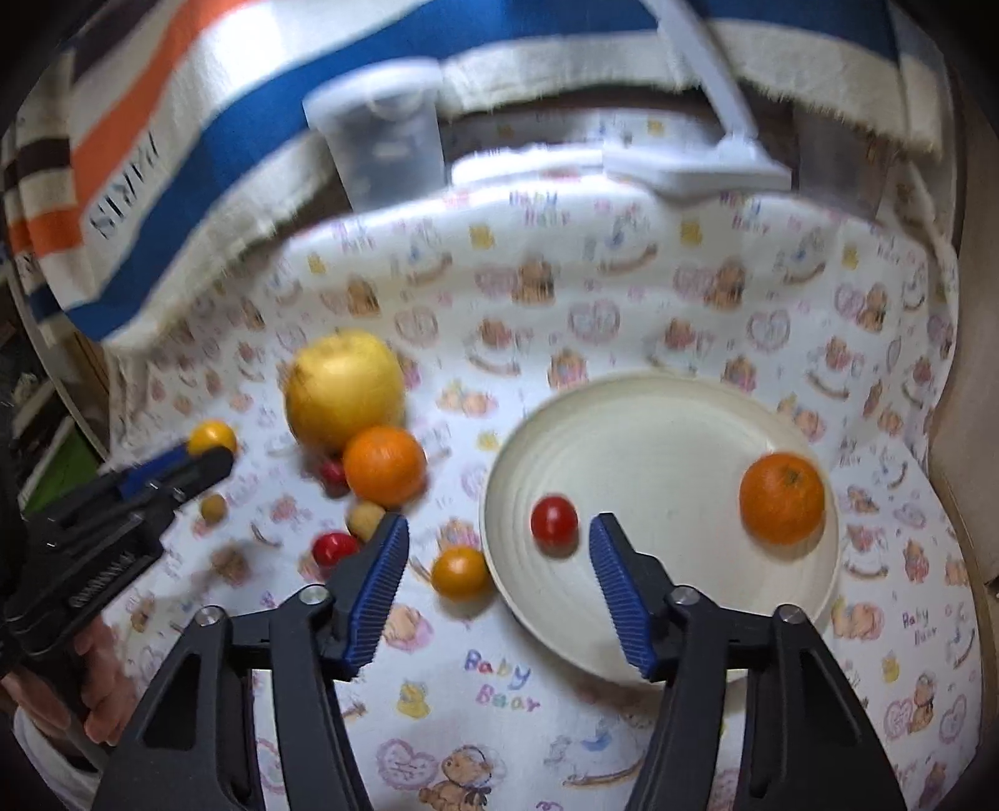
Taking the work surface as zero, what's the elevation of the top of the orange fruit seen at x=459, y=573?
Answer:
0.024 m
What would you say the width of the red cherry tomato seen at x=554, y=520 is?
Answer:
0.023 m
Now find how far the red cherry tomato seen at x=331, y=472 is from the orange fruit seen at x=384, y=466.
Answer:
0.052 m
